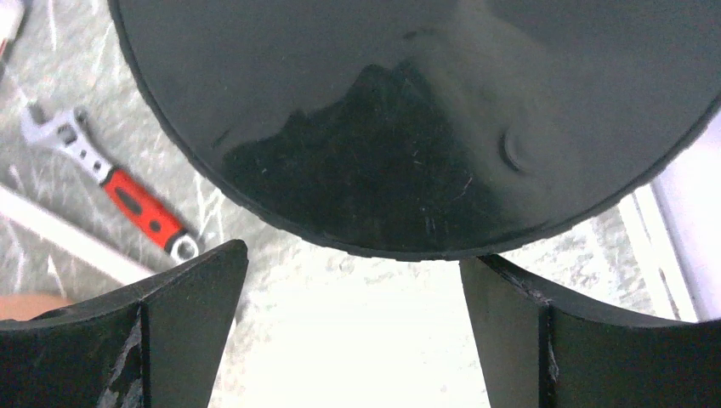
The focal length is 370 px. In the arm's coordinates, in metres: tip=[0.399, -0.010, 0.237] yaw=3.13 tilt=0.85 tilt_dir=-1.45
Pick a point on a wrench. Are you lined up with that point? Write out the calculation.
Wrench: at (59, 133)
Where the gripper would land if it went straight down: (397, 213)
Error right in the image ≈ -0.369 m
Error up in the image ≈ 0.086 m
Image right, in the arm's axes = (cos(yaw), sin(yaw)) = (cos(3.13), sin(3.13)) = (-1.000, 0.012)
Image up, in the arm's axes = (-sin(yaw), cos(yaw)) = (-0.012, -1.000)
Move = error right × image right + error up × image up = -0.369 × (-1.000, 0.012) + 0.086 × (-0.012, -1.000) = (0.368, -0.090) m
Target = tip + move = (0.399, -0.010) + (0.368, -0.090) = (0.767, -0.100) m
Length of the move = √(0.368² + (-0.090)²) = 0.379 m
Lined up (within 0.02 m)? 0.379 ≥ 0.02, so no
